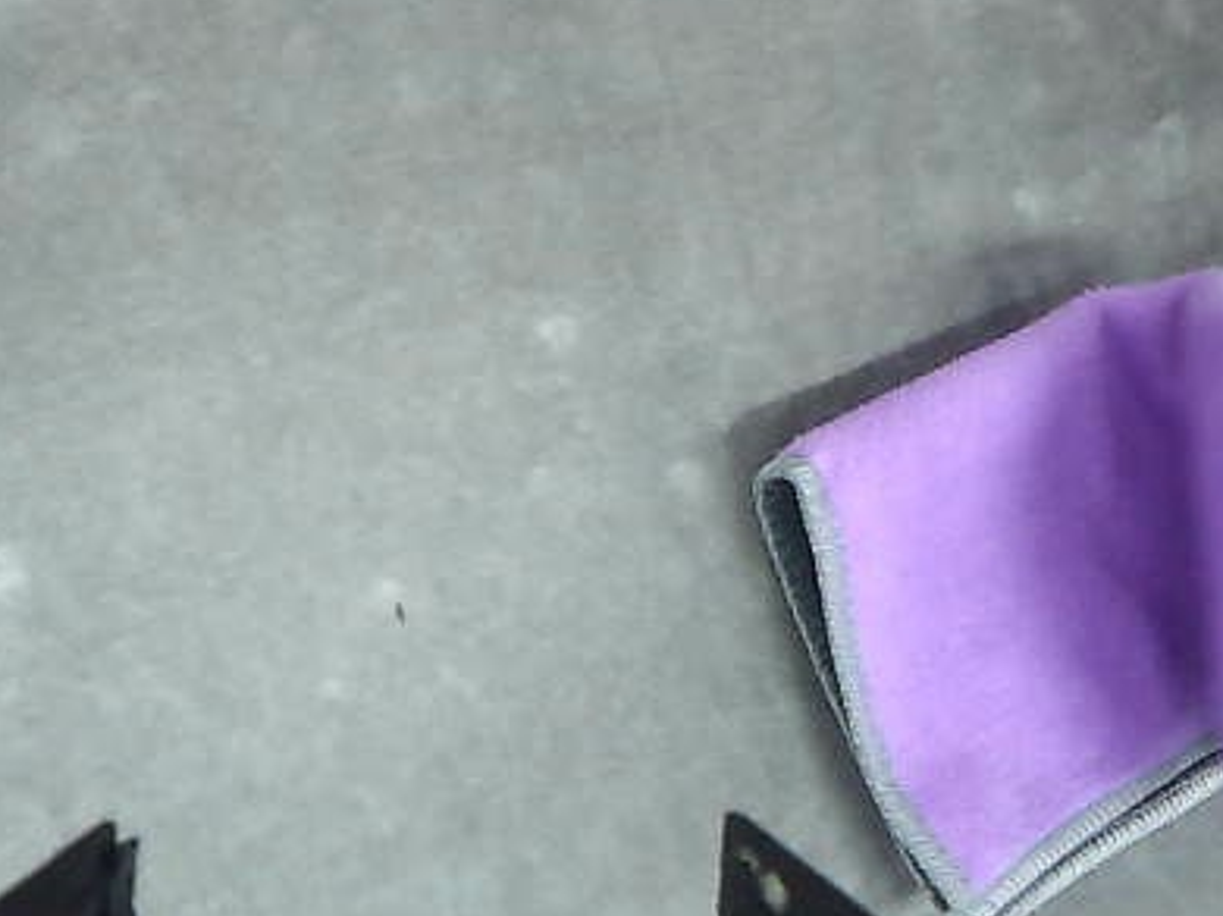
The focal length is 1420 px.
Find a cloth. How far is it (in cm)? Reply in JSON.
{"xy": [1061, 559], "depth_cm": 34.1}
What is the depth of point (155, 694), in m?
0.29
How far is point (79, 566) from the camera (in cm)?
28.3
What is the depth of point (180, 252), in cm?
28.9
